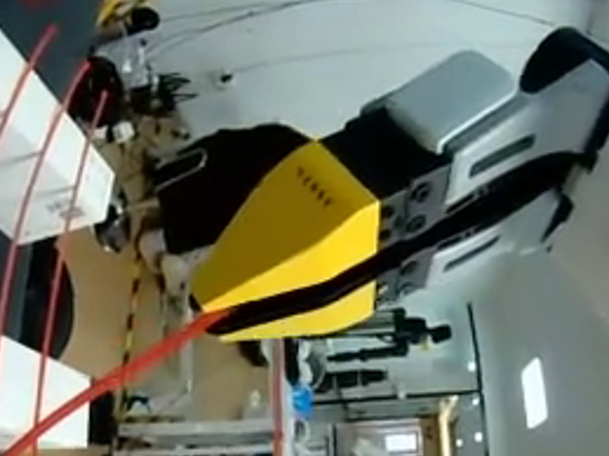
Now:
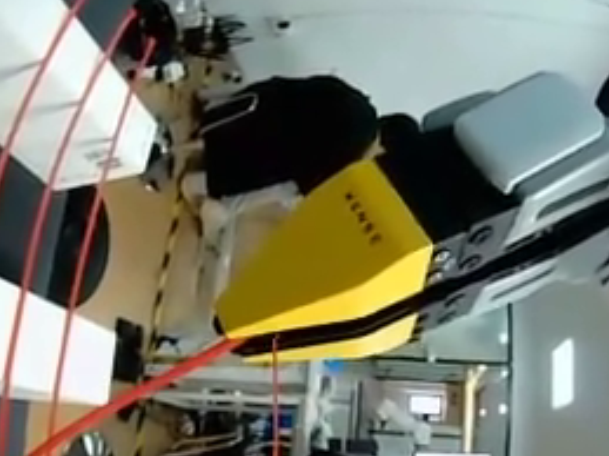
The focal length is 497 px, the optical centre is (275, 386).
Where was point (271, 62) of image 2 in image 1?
[216, 116]
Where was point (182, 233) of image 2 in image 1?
[143, 293]
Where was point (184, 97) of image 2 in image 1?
[135, 157]
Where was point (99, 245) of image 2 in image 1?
[65, 304]
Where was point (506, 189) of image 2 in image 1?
[437, 149]
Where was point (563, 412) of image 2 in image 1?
[539, 430]
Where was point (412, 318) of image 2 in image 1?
[372, 286]
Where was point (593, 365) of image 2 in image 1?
[562, 377]
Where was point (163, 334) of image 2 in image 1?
[133, 394]
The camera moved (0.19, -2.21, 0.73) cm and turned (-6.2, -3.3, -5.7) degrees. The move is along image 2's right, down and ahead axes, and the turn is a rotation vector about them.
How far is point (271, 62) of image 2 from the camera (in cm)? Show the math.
Match in image 1: (216, 116)
Lens distortion: too large to triangulate
Depth by eye: about 260.8 cm
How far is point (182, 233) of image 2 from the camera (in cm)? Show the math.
Match in image 1: (143, 293)
Lens distortion: too large to triangulate
Depth by eye: about 229.5 cm
